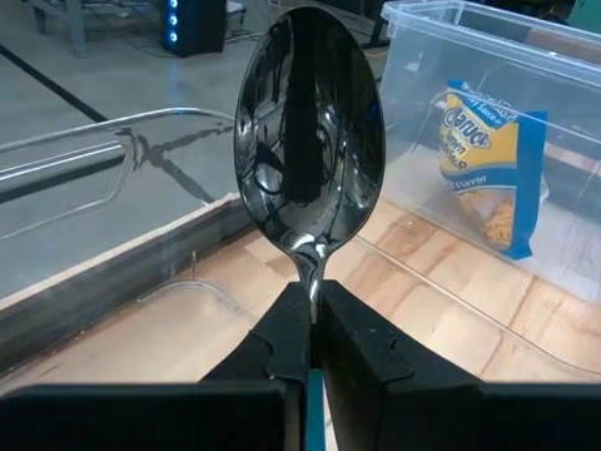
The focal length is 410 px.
> In terms of depth, which comes first from the camera: the point at column 443, row 278 or the teal-handled spoon @ column 308, row 150?
the teal-handled spoon @ column 308, row 150
> what's the real distance the point at column 443, row 278 to the point at column 114, row 109
(Unit: metres)
approx. 2.365 m
> So how far away from us is the point at column 114, row 109 in this picture? (Unit: metres)
approx. 2.241 m
> does the camera sit more than 0.5 m from the point at column 580, row 68
no
> What depth does the camera see the point at column 537, row 85 at? (Unit: metres)
approx. 0.260 m
> Say the depth of the point at column 488, row 140. (Unit: metres)
approx. 0.296 m
> depth of the point at column 569, row 134
(Unit: metres)
approx. 0.265 m
